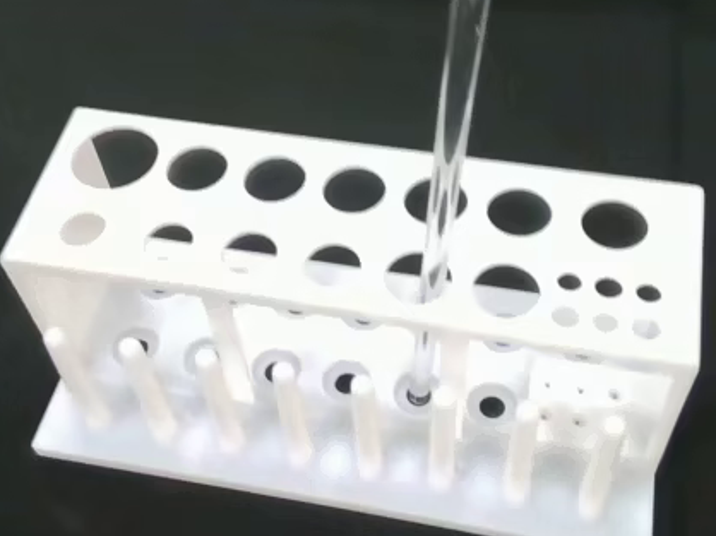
From the camera, how far is the rack at (x=242, y=461)? Answer: 39.4cm
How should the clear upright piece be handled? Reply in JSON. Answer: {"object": "clear upright piece", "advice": "Grip it gently and lift it straight up so it doesn't hit the edge of the hole."}
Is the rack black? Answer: No, the rack is white.
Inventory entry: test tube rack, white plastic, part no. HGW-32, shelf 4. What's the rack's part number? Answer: HGW-32
Depth comparison between the rod at (x=456, y=115) and the point at (x=230, y=494): which is farther? Answer: the point at (x=230, y=494)
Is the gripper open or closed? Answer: No gripper is visible in the photo, so I can't tell.
Between the rack at (x=242, y=461) and the rod at (x=456, y=115), how far is it? Answer: 19.2cm
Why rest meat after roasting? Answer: Resting lets the juices settle so that less runs out when the meat is sliced.
